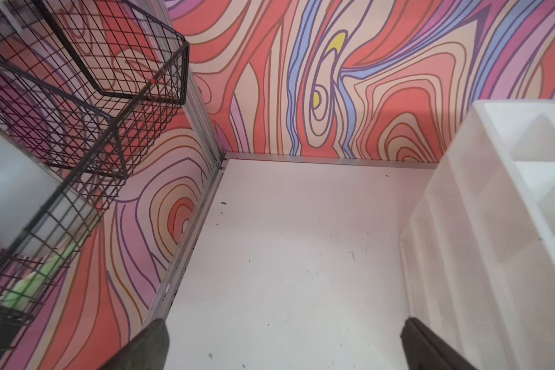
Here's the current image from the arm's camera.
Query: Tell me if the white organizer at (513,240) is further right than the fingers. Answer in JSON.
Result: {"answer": true}
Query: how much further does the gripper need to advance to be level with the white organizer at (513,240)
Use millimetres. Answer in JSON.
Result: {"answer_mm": 79}
